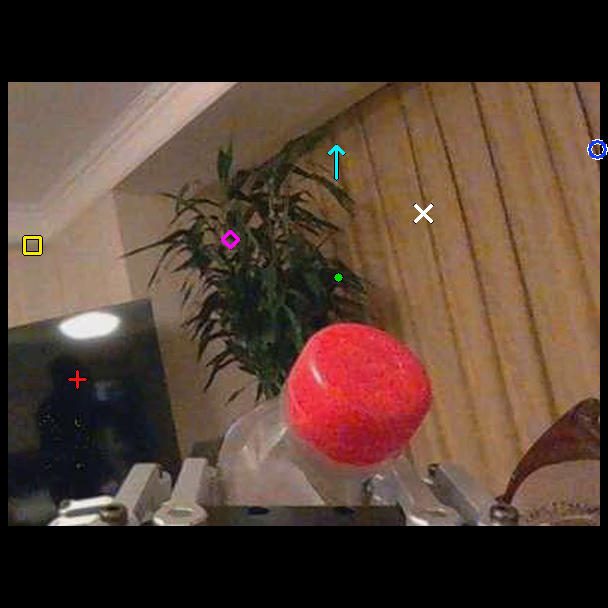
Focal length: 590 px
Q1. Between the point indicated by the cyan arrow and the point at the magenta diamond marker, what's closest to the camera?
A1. point at the magenta diamond marker

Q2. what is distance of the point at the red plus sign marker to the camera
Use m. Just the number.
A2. 2.42

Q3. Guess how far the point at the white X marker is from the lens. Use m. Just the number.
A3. 2.57

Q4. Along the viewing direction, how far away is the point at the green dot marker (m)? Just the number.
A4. 2.28

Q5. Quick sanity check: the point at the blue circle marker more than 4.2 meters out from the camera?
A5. No

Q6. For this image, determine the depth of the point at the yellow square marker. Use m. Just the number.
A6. 3.20

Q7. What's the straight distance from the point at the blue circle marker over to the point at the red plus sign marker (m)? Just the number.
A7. 2.18

